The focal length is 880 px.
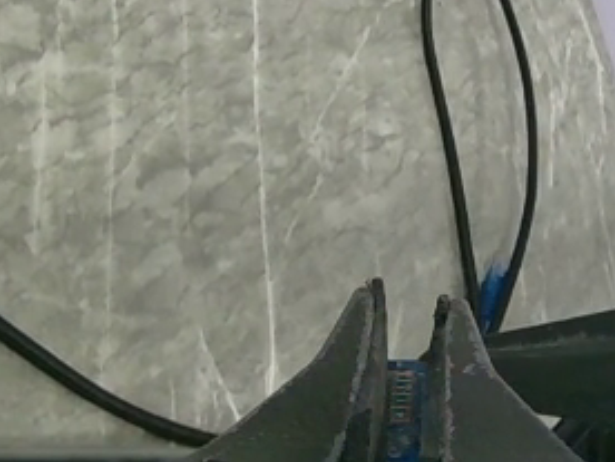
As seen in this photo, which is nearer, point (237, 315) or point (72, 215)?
point (72, 215)

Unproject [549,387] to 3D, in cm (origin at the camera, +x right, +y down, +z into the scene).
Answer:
(4.7, 3.0, 16.5)

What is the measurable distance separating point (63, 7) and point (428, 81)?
236mm

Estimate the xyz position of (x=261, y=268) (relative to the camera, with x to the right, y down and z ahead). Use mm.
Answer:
(-19, 16, 392)

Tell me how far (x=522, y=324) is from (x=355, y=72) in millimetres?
192

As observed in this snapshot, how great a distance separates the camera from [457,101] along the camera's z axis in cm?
53.8

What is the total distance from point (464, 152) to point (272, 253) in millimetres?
183

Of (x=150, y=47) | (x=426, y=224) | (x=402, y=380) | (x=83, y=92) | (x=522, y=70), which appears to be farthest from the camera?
(x=522, y=70)

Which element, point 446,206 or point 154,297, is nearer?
point 154,297

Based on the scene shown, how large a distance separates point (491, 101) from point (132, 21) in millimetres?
276

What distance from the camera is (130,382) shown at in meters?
0.334

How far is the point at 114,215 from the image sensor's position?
1.132 feet

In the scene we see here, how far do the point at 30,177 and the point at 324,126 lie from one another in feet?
0.529

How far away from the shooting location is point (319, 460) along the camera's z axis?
8.0 cm

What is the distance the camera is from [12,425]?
0.988ft

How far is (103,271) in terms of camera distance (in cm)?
33.7

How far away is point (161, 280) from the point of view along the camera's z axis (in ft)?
1.162

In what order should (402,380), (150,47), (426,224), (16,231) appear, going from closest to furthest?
(402,380)
(16,231)
(150,47)
(426,224)

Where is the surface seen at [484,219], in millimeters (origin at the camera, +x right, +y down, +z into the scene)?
(110, -7, 532)

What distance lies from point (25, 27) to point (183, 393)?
14.8cm

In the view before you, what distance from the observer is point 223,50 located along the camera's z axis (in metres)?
0.405

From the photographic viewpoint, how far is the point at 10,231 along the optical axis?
315mm

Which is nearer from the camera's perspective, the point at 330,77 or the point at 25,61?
the point at 25,61
